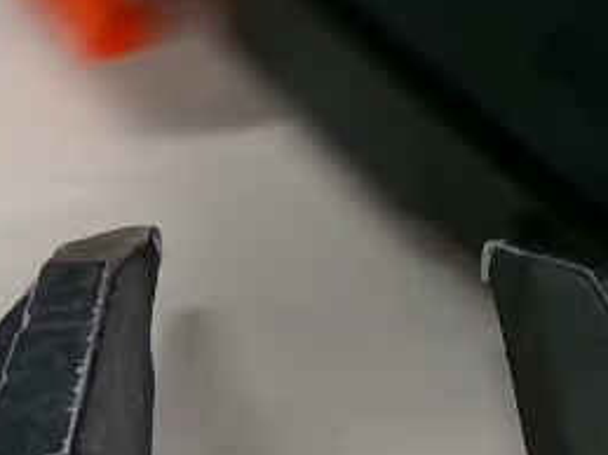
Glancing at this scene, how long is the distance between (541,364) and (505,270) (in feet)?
0.049

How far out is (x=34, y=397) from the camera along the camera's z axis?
0.220 ft

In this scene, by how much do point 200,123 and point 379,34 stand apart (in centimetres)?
3.4

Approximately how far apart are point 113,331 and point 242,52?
0.215 ft

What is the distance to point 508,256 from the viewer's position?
10.4 centimetres

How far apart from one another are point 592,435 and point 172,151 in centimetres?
6.9

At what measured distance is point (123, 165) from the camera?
12.4 cm

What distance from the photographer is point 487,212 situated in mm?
112

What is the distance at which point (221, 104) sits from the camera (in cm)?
13.1

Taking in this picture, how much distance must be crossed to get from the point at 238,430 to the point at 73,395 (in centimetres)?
4.2

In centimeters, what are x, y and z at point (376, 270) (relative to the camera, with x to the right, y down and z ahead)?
(0.9, 0.5, 12.2)

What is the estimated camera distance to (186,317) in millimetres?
114

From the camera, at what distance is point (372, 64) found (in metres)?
0.108

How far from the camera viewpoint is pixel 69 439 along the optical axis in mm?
64

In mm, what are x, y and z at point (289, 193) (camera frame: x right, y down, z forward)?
(-2, -5, 126)

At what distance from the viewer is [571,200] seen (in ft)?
0.313

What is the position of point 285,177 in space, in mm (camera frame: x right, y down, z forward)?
(-3, -7, 127)
